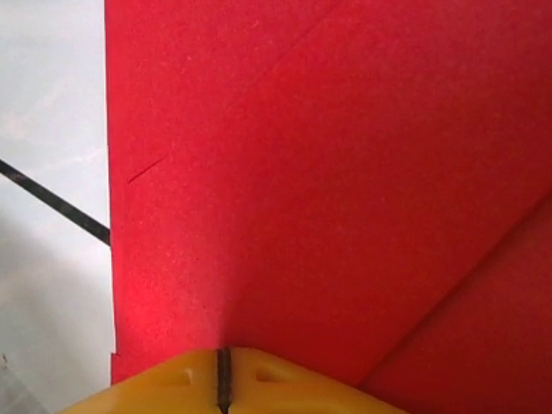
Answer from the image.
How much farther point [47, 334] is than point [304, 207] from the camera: 66 millimetres.
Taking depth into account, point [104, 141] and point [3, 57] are 42 millimetres apart.
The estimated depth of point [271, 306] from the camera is 86 millimetres.
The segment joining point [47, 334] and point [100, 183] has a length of 57 millimetres.
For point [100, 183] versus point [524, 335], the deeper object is point [100, 183].
